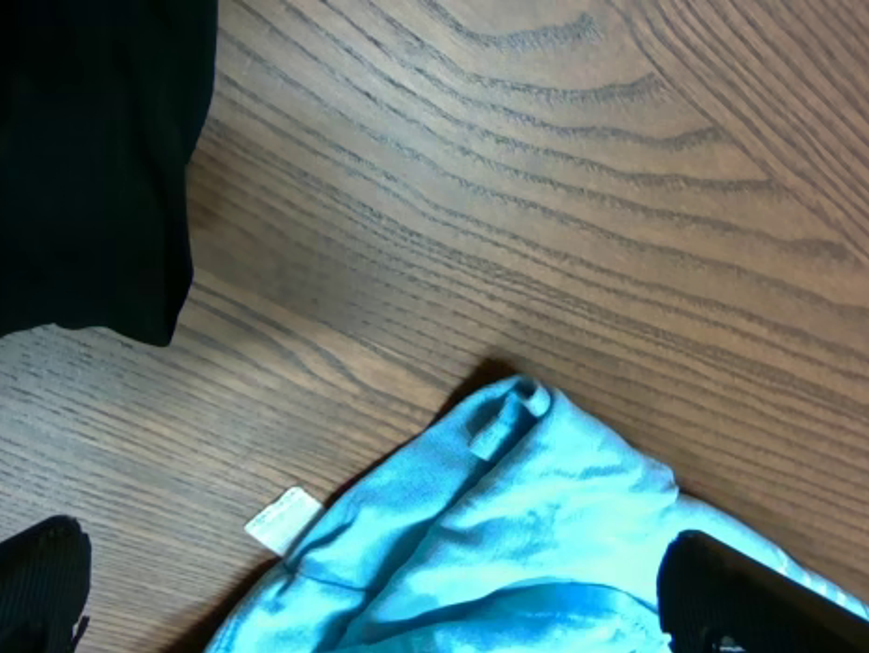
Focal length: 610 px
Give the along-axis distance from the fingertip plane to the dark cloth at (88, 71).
41 millimetres
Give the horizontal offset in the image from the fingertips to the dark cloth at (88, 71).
49 millimetres left
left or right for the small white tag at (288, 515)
left
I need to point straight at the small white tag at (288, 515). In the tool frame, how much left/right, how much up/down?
33 millimetres left, then 86 millimetres down
